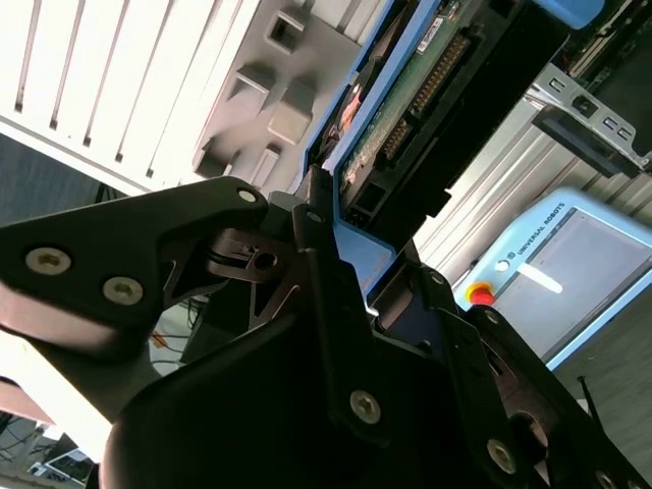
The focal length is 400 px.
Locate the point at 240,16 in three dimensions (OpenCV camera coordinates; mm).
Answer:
(-86, -232, 411)

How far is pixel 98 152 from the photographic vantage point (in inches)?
19.33

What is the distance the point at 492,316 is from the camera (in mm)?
122

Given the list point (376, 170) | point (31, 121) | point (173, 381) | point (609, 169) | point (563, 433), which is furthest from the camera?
point (31, 121)

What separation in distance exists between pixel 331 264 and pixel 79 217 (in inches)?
2.09

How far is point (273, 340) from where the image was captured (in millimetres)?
78

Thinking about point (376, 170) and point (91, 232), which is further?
point (376, 170)

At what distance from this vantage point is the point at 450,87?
115 mm

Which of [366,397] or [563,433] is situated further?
[563,433]

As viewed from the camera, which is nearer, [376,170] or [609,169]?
[376,170]

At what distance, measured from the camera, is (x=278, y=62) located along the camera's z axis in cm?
42.8

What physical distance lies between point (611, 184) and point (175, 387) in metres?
0.586

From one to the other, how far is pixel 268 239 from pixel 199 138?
0.414 m

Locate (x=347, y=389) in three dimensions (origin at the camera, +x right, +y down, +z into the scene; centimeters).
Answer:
(0.4, 2.4, 6.7)

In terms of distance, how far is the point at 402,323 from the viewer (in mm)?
120

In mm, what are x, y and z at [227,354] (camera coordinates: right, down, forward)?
(-17, 20, 71)

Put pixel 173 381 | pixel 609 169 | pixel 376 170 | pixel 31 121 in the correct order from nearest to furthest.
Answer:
pixel 173 381
pixel 376 170
pixel 609 169
pixel 31 121

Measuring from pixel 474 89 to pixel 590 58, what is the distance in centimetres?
38.8

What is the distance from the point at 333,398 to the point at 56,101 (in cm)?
53.7

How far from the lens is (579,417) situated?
96 mm

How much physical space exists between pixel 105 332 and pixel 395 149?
0.095m

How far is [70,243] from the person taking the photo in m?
0.071

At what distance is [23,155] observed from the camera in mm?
1358
